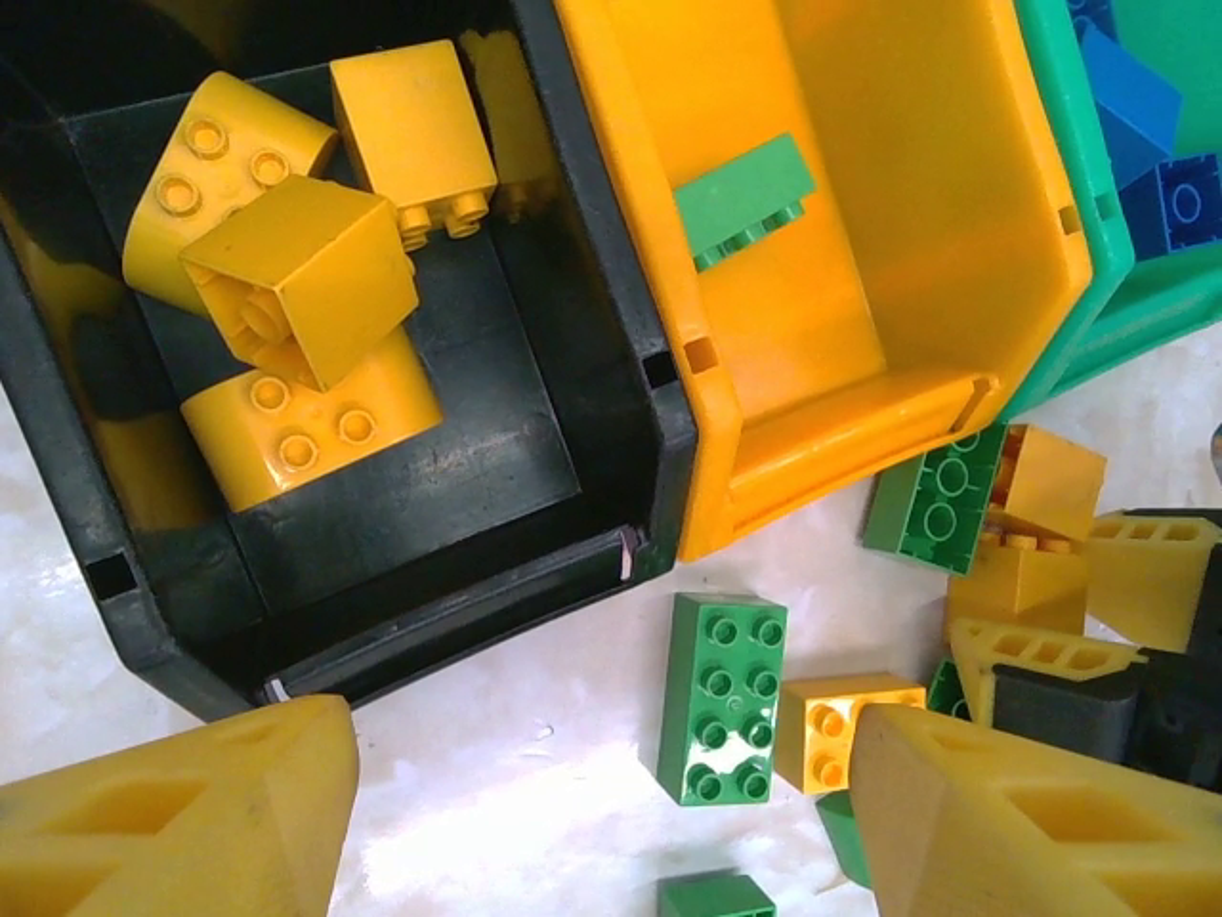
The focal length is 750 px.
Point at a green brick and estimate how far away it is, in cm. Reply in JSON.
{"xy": [728, 639], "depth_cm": 23.3}
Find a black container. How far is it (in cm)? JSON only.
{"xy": [541, 501], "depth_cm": 23.3}
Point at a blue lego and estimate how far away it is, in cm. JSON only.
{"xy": [1138, 104], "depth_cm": 22.4}
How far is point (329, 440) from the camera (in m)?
0.196
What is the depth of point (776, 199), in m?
0.220
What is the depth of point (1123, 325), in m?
0.247
